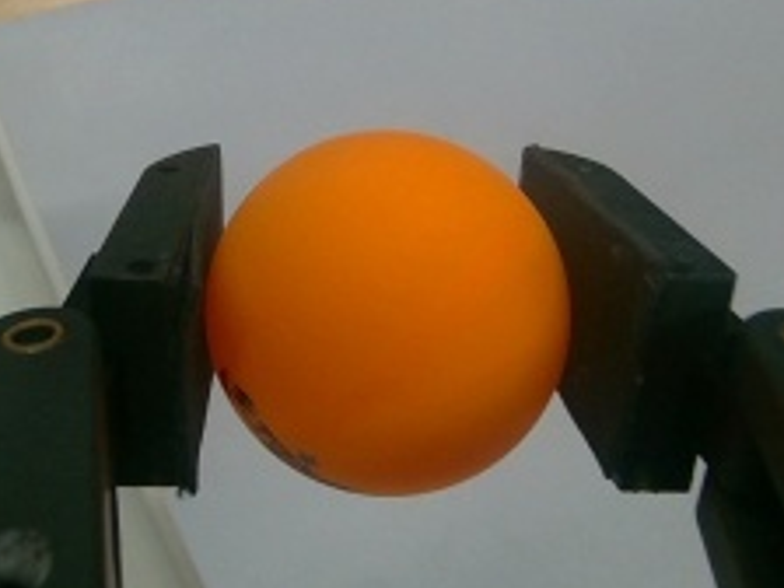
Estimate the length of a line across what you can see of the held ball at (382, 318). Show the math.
Physical size ≈ 4.2 cm
Edge pixels: (261, 440), (514, 187)
Size in pixels = √((514 - 261)² + (440 - 187)²) = 358 px
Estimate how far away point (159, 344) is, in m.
0.077
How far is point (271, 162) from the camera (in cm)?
30.4
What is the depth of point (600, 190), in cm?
9.0
